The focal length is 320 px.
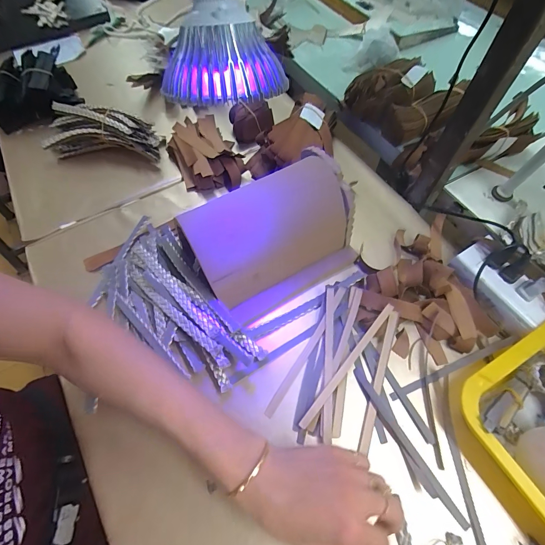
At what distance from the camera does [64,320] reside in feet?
0.896

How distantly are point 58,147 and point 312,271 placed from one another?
47.9cm

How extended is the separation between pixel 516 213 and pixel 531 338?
7.15 inches

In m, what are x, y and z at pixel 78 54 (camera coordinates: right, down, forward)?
(-0.429, -0.483, 0.699)

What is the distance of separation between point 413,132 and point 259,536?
1.760 feet

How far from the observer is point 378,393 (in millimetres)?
356

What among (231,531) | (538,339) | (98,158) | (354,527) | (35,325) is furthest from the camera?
(98,158)

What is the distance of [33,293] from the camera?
0.264 m

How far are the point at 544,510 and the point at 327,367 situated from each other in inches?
8.67

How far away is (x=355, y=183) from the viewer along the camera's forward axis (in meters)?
0.486

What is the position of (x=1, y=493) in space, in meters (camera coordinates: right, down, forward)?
(-0.190, 0.154, 0.225)

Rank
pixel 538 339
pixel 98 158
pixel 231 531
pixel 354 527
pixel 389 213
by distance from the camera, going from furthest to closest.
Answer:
pixel 98 158 > pixel 389 213 > pixel 538 339 > pixel 231 531 > pixel 354 527

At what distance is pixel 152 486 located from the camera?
318 mm

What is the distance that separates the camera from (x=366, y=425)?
1.138 feet

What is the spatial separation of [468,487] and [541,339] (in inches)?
6.95

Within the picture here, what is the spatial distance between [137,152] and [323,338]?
1.372 ft

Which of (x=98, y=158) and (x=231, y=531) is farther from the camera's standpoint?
(x=98, y=158)

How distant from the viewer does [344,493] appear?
0.245 meters

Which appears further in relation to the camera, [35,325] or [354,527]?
[35,325]

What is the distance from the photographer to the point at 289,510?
0.802 feet

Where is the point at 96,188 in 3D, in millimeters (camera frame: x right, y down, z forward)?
(-288, -139, 520)

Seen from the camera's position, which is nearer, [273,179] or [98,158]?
[273,179]

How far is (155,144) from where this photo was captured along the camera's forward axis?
1.763ft
